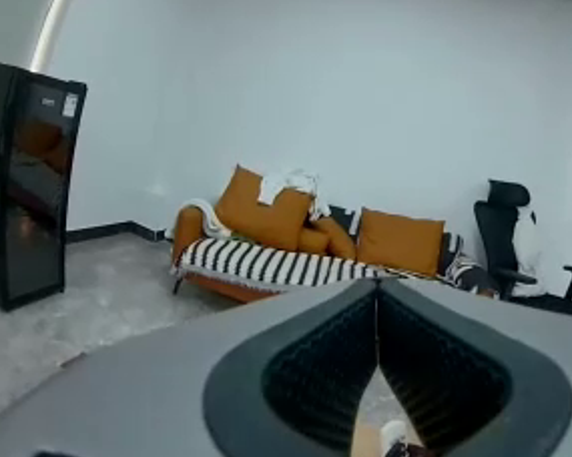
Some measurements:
Does the surface at (x=197, y=3) lie farther from the camera than the surface at (x=438, y=237)? Return a boolean. True
Taking 11 ft as the threshold, is the surface at (x=109, y=125) beyond it from the camera? Return a boolean. False
What distance is the surface at (x=542, y=51) from the camera at? I need it in feet. 4.4 ft
What's the z-distance of the surface at (x=376, y=245) from the camera? I need it in feet. 5.9 ft
The surface at (x=139, y=47) to the surface at (x=438, y=237), how far? I need it in feet. 8.0 ft
Depth of the surface at (x=416, y=107) from the viewer? I need it in feet. 5.7 ft
Quick one: depth of the surface at (x=139, y=47)? I need it in feet. 6.3 ft
